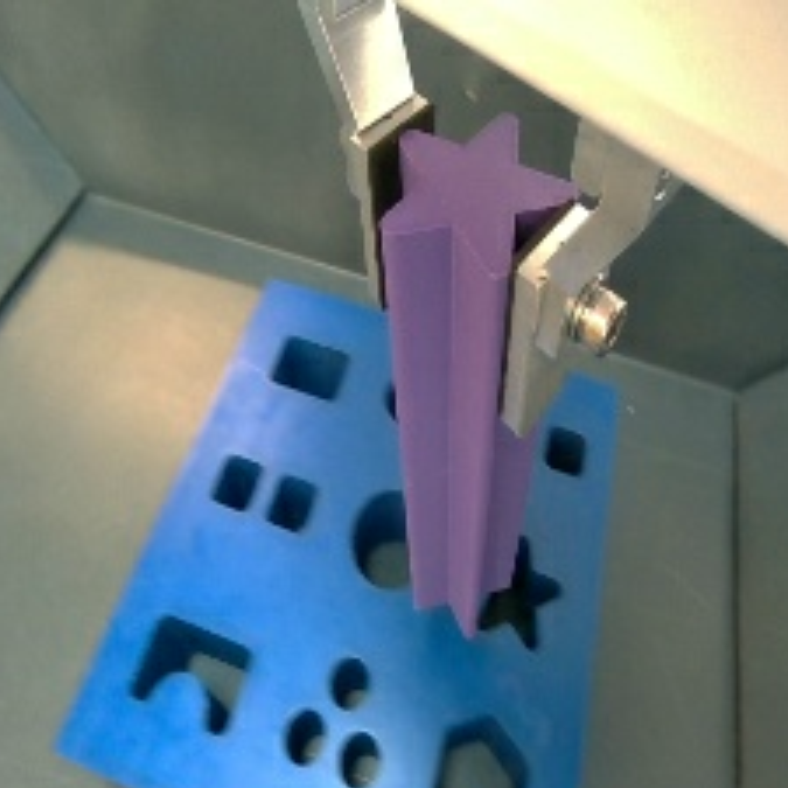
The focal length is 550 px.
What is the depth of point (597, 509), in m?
0.30
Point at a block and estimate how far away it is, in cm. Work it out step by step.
Pixel: (264, 670)
Edge pixels: (153, 532), (588, 676)
Size in the image = sqrt((588 - 153)^2 + (676 - 532)^2) = 458 px
True size: about 23.0 cm
Distance = focal length * true size / size in the image = 550 * 23.0 / 458 = 27.6 cm
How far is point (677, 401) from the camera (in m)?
0.39
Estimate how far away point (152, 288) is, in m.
0.42
